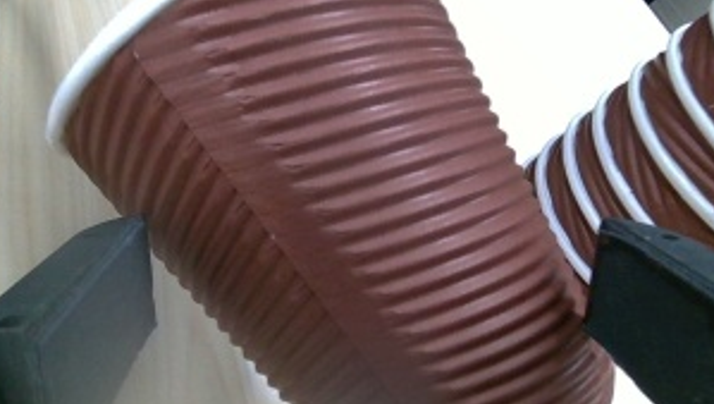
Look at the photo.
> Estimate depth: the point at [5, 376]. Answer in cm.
Looks like 5.9 cm.
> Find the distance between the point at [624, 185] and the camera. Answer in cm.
The depth is 16.1 cm.
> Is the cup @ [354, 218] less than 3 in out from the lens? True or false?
false
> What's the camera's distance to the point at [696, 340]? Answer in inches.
Approximately 2.9 in.
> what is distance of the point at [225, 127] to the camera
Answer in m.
0.098 m, roughly.
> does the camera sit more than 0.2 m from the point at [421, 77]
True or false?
false
